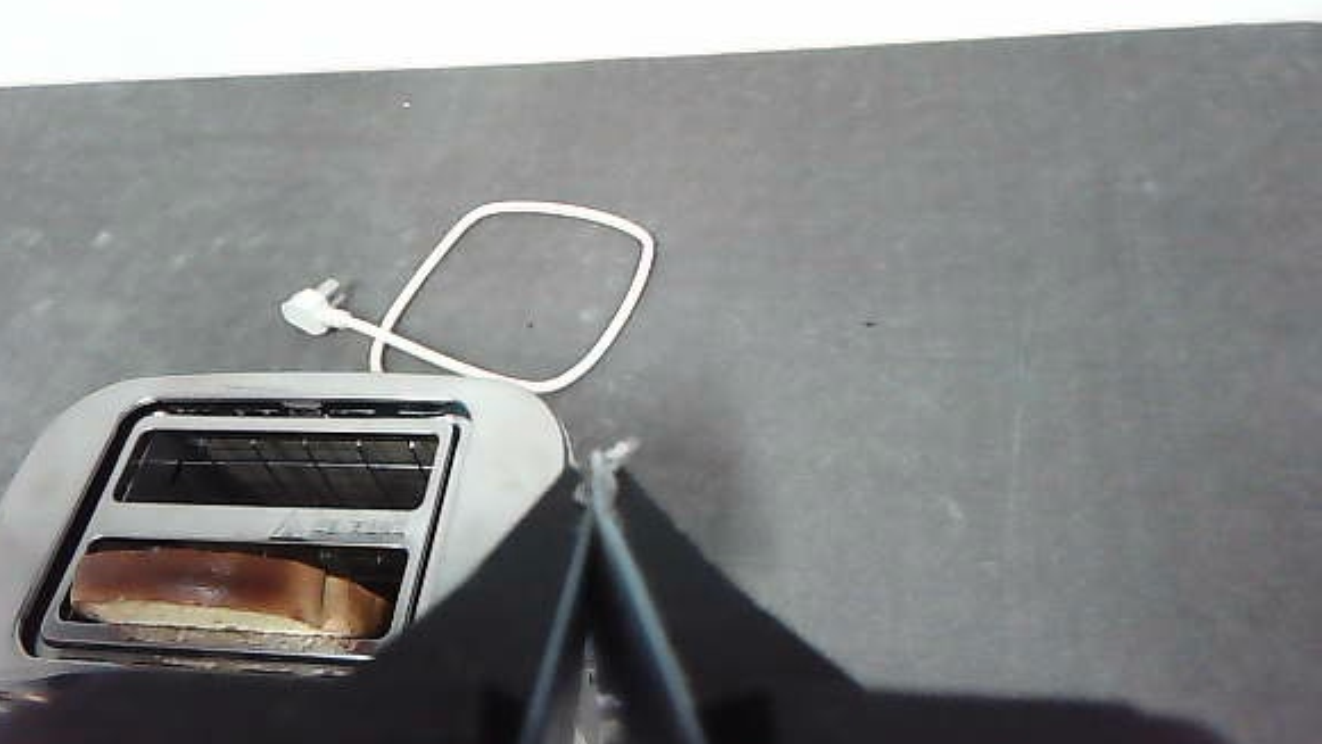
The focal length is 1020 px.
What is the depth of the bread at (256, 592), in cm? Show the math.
True size ≈ 11.2 cm
Edges: (74, 581), (385, 600)
Size in pixels = √((385 - 74)² + (600 - 581)²) = 312 px
Depth = focal length · true size / size in pixels = 1020 · 11.2 / 312 = 36.6 cm
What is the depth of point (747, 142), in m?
0.799
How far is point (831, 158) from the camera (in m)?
0.773
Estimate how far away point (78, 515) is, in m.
0.439
